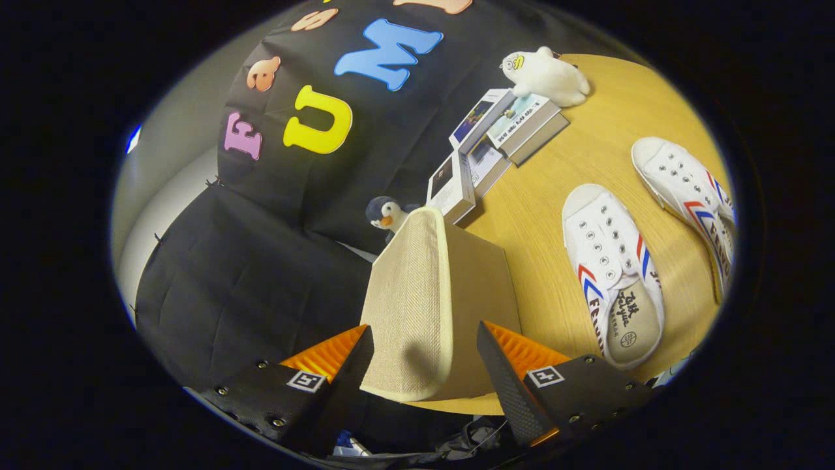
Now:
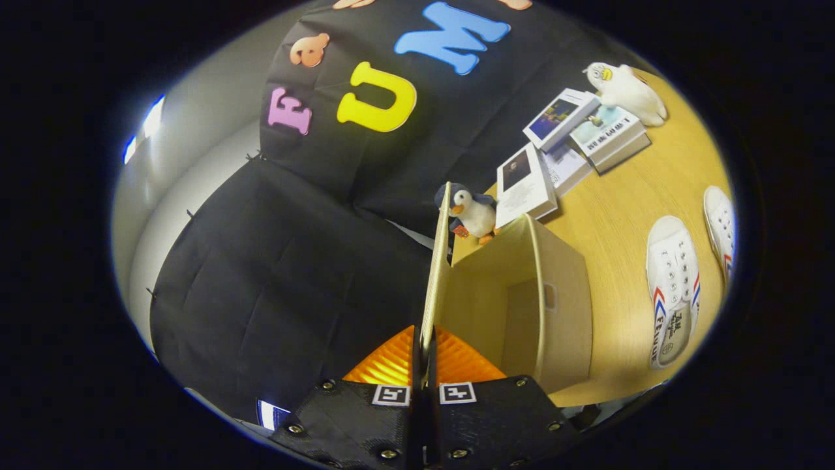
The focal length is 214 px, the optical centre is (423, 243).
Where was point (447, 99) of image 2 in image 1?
[381, 116]
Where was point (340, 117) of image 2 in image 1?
[286, 141]
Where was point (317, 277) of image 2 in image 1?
[272, 298]
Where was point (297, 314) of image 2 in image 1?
[257, 334]
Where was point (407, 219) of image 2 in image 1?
[356, 239]
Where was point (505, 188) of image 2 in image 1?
[432, 196]
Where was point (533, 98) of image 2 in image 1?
[463, 105]
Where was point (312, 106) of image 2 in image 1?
[262, 131]
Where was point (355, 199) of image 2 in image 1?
[306, 222]
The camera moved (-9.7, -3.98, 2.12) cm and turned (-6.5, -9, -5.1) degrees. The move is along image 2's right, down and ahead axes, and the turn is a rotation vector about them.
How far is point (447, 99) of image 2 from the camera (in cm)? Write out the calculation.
In image 1: (381, 116)
Lens distortion: too large to triangulate
Depth by eye ≈ 59.6 cm
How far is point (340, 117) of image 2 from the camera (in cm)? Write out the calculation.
In image 1: (286, 141)
Lens distortion: too large to triangulate
Depth by eye ≈ 71.4 cm
